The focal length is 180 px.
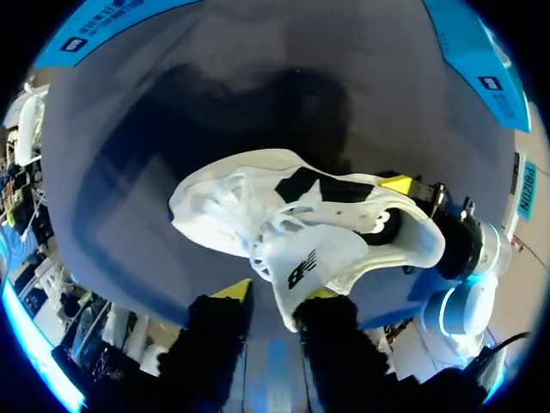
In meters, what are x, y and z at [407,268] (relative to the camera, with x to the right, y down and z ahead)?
(0.186, 0.079, 0.192)

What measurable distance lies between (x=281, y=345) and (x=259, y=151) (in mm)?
703

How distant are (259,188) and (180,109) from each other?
147mm

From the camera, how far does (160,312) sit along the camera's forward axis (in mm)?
315

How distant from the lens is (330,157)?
20.1cm

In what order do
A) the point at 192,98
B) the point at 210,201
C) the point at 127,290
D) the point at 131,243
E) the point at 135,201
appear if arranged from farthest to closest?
the point at 127,290 > the point at 131,243 > the point at 135,201 > the point at 192,98 > the point at 210,201

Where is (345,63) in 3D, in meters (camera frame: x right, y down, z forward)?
(0.088, -0.180, 0.154)

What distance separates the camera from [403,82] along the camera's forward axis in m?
0.155

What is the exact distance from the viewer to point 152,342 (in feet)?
6.050

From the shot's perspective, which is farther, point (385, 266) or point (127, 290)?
point (127, 290)

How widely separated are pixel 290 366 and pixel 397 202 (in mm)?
680

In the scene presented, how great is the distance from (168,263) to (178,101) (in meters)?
0.245

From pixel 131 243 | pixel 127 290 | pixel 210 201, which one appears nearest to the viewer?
pixel 210 201

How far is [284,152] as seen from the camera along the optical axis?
7.46 inches

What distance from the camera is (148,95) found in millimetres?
161

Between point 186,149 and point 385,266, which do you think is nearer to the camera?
point 385,266

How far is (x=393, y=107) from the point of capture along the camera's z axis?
172mm

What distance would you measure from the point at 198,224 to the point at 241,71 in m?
0.174

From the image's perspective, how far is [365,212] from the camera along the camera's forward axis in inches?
4.88

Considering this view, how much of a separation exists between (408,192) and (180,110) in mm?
285

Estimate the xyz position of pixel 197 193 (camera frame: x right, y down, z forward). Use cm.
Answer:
(-6.9, -1.6, 15.3)

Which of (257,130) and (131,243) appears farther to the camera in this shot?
(131,243)

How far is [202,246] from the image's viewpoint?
9.66 inches
